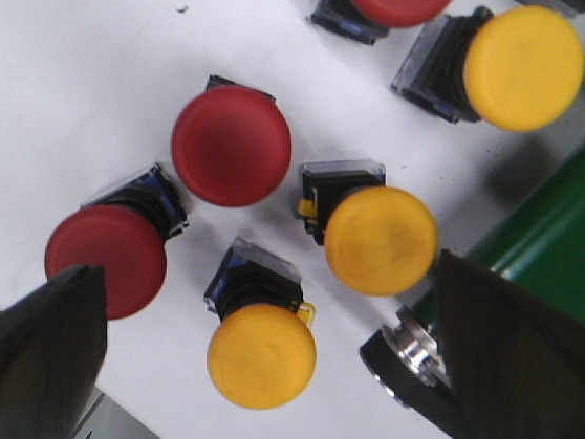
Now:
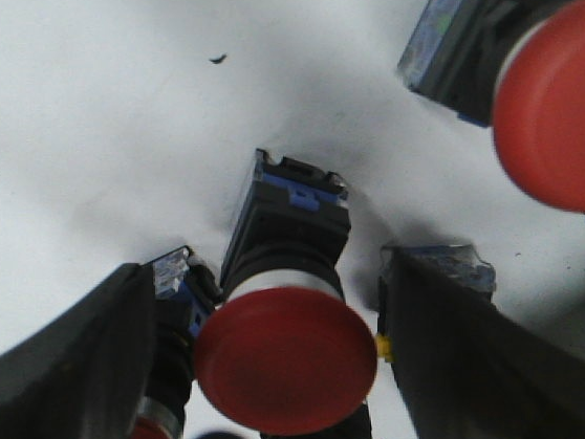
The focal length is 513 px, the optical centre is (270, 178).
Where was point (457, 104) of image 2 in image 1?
[338, 9]
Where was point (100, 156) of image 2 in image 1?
[91, 85]
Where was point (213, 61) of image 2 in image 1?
[178, 11]
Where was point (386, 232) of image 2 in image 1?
[307, 149]
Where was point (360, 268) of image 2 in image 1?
[290, 181]
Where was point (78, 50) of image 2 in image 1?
[81, 2]
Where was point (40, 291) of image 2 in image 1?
[31, 207]
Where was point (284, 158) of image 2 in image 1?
[230, 81]
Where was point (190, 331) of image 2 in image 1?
[160, 201]
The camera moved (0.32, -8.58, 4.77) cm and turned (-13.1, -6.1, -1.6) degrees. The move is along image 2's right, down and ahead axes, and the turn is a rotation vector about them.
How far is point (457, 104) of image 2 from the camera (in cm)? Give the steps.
In image 1: (338, 9)
Lens distortion: small
Without the rotation = (338, 9) rotated by (13.1, 6.1, 1.6) degrees = (413, -137)
Disparity in y = -137 − 104 = -241 px
Pixels from centre = -137 − 178 = -315 px
Depth = (focal length × move down − pixels from centre × move ahead) ÷ disparity = (513 × (-8.58) − (-315) × 4.77) ÷ (-241) = (-4401.54 − (-1502.55)) ÷ (-241) = -2898.99 ÷ (-241) = 12.0 cm
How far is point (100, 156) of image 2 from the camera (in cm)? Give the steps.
In image 1: (91, 85)
Lens distortion: small
Without the rotation = (91, 85) rotated by (13.1, 6.1, 1.6) degrees = (145, -43)
Disparity in y = -43 − 156 = -199 px
Pixels from centre = -43 − 178 = -221 px
Depth = (focal length × move down − pixels from centre × move ahead) ÷ disparity = (513 × (-8.58) − (-221) × 4.77) ÷ (-199) = (-4401.54 − (-1054.17)) ÷ (-199) = -3347.37 ÷ (-199) = 16.8 cm
